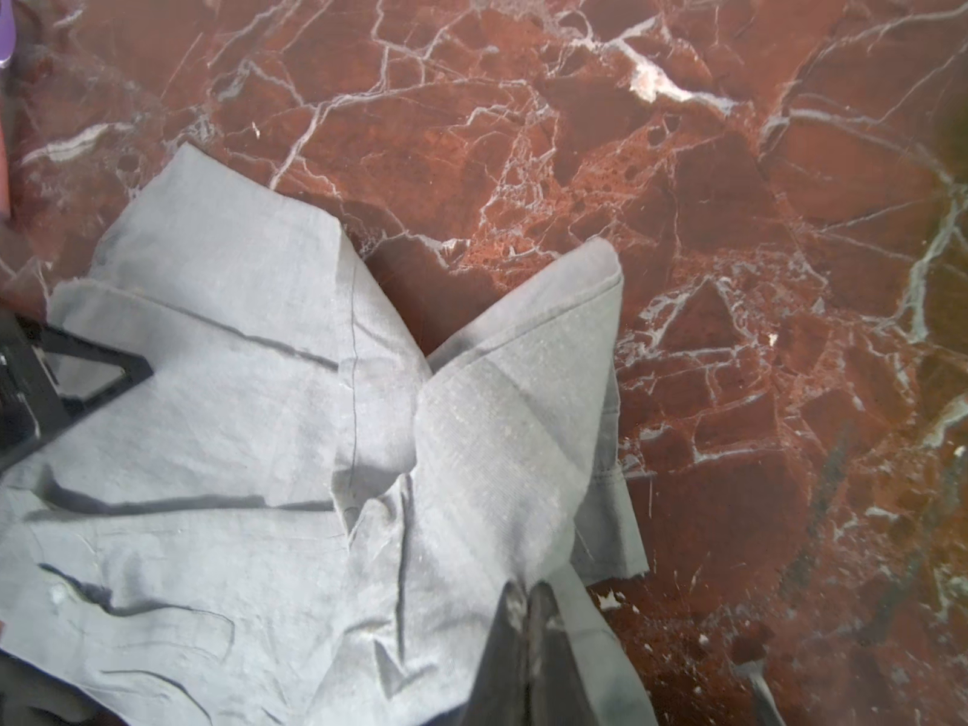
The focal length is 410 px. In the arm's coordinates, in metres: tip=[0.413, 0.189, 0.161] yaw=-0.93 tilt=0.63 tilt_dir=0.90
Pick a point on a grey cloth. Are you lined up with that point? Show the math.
Grey cloth: at (256, 550)
Where the gripper would land if lowered straight down: (564, 494)
Gap right in the picture ≈ -0.196 m
Gap up in the picture ≈ -0.036 m
Picture right, in the arm's axes = (cos(yaw), sin(yaw)) = (cos(-0.93), sin(-0.93)) = (0.598, -0.802)
Picture up, in the arm's axes = (-sin(yaw), cos(yaw)) = (0.802, 0.598)
Move = gap right × picture right + gap up × picture up = -0.196 × (0.598, -0.802) + (-0.036) × (0.802, 0.598) = (-0.146, 0.136) m
Target = tip + move = (0.413, 0.189) + (-0.146, 0.136) = (0.267, 0.325) m
Length of the move = √((-0.146)² + 0.136²) = 0.200 m
Lined up (within 0.02 m)? 0.200 ≥ 0.02, so no
